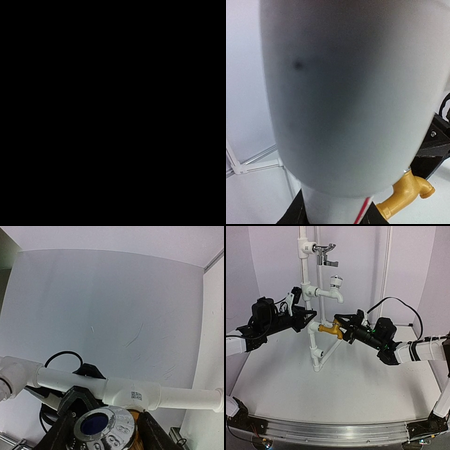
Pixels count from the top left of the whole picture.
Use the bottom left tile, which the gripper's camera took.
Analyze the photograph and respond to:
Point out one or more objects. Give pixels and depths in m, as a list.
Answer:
- round silvery knob (105, 425): 0.075 m

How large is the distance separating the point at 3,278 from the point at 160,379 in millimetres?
1178

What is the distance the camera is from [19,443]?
58.1 cm

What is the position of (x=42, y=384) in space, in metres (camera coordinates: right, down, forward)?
(-0.088, 0.060, 0.187)

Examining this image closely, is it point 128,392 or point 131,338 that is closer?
point 128,392

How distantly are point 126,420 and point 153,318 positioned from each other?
1.962 ft

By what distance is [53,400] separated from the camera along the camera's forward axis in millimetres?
229

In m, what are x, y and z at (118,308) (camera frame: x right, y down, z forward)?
(0.028, -0.120, 0.657)

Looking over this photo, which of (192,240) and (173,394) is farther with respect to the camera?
(192,240)

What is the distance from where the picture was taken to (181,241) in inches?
20.10

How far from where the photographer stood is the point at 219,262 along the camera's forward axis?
46.0 centimetres

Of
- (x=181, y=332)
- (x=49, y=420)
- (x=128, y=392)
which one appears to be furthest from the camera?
(x=181, y=332)

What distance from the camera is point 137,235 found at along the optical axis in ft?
1.769

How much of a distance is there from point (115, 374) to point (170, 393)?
1.597 feet

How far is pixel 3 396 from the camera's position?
0.489 ft

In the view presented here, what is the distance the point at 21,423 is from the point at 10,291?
676 millimetres

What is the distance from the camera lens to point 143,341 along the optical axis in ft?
2.111

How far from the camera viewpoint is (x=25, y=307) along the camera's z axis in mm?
693
